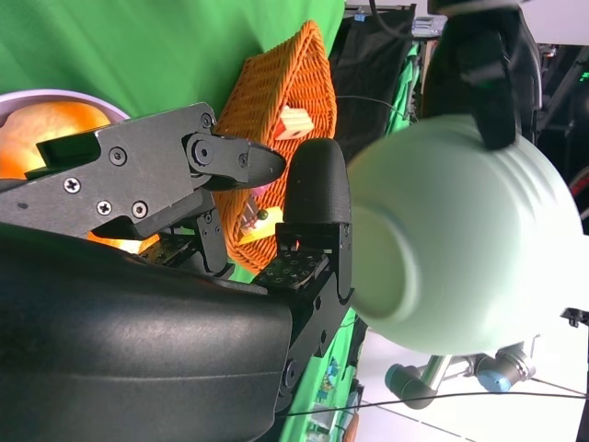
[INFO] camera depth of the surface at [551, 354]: 161.7 cm
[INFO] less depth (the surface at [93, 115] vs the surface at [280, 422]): the surface at [93, 115]
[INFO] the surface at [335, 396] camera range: 107.8 cm
